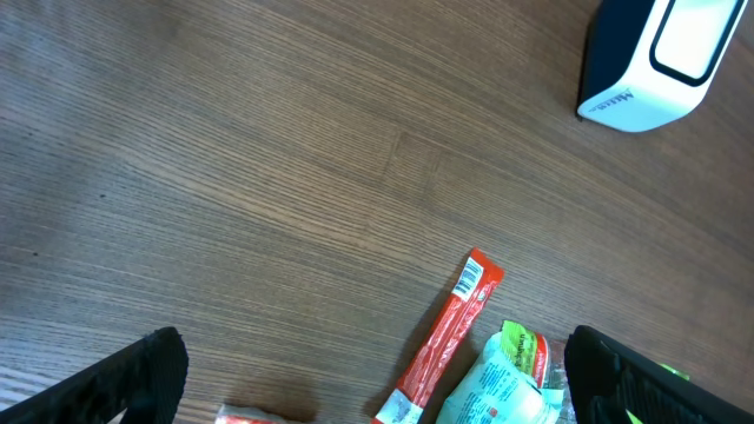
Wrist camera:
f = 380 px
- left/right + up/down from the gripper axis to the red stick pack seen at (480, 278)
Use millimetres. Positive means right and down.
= +82, +109
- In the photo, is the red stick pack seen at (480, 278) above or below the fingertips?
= above
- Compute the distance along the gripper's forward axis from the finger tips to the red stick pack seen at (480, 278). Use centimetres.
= 18.0
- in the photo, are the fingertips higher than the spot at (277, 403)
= yes
